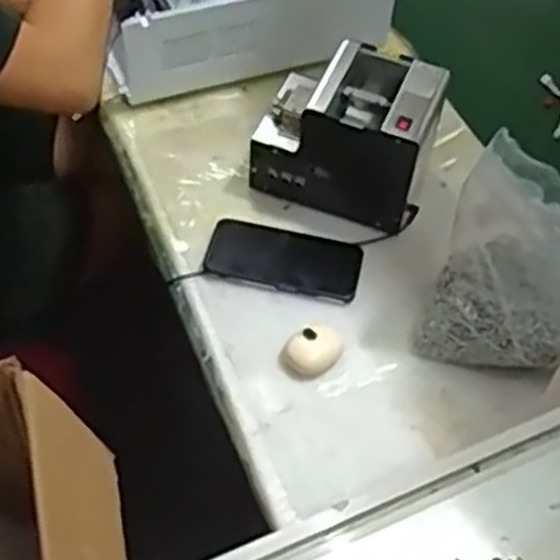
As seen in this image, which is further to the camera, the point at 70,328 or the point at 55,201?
the point at 70,328

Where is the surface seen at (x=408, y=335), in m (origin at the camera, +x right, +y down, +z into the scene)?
(0.131, 0.056, 0.862)

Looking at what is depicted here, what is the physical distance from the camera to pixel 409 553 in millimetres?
572

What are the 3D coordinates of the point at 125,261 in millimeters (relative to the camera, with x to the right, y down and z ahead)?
(-241, -29, 1335)

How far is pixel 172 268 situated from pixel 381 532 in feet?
1.425

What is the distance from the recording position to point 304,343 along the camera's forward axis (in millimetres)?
832

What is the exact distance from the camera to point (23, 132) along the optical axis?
3.674 feet

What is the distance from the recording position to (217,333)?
87.0 cm

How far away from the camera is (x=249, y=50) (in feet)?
3.528

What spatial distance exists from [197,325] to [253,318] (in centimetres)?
5.8

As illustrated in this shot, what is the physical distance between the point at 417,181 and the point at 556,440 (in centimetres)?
43.0

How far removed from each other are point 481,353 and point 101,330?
0.733 meters

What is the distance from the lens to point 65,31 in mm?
859

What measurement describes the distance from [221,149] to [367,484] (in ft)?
1.552

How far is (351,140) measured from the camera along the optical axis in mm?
884

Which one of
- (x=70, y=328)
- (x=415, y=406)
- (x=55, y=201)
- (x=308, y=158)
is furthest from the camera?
(x=70, y=328)

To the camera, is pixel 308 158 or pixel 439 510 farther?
pixel 308 158

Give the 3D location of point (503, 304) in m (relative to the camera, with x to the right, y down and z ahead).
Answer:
(0.216, 0.024, 0.819)

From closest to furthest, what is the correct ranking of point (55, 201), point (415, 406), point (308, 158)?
point (415, 406) → point (308, 158) → point (55, 201)

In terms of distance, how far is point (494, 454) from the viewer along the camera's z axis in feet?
2.045

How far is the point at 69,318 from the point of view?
1.345 m

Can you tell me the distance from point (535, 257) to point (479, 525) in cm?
32.8
